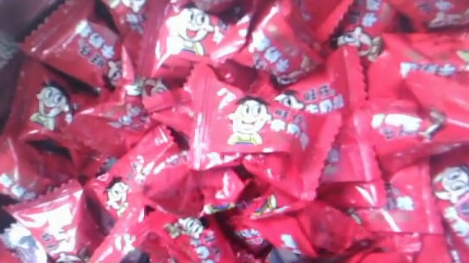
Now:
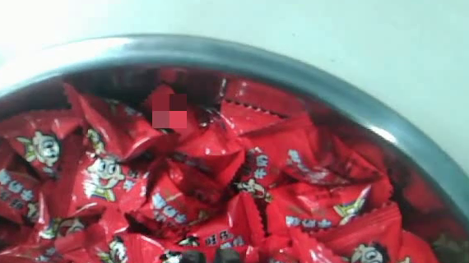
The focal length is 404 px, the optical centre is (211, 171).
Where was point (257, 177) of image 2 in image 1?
[366, 24]
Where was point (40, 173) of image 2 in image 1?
[122, 26]
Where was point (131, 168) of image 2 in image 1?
[220, 19]
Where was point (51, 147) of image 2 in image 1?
out of view
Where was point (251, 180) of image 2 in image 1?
[357, 29]
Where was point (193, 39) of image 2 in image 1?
out of view
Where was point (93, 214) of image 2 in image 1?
[177, 74]
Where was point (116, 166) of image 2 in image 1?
[205, 16]
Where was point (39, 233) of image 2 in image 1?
[125, 88]
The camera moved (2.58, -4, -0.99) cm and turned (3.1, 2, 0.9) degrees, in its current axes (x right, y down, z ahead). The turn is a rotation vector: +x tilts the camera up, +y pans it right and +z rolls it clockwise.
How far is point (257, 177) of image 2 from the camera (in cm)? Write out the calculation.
Match in image 1: (366, 24)
Lens distortion: small
With the camera's turn undone = (366, 24) rotated by (-3.1, -2, -0.9) degrees = (345, 48)
Parallax in y = 48 - 177 = -129 px
Pixels from centre = 48 - 171 = -123 px
Depth = (focal length * move down - pixels from centre * move ahead) / parallax = (404 * (-4) - (-123) * (-0.99)) / (-129) = (-1616 - 121.77) / (-129) = -1737.77 / (-129) = 13.5 cm
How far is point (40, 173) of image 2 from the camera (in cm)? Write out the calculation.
Match in image 1: (122, 26)
Lens distortion: small
With the camera's turn undone = (122, 26) rotated by (-3.1, -2, -0.9) degrees = (107, 51)
Parallax in y = 51 - 173 = -122 px
Pixels from centre = 51 - 171 = -120 px
Depth = (focal length * move down - pixels from centre * move ahead) / parallax = (404 * (-4) - (-120) * (-0.99)) / (-122) = (-1616 - 118.8) / (-122) = -1734.8 / (-122) = 14.2 cm
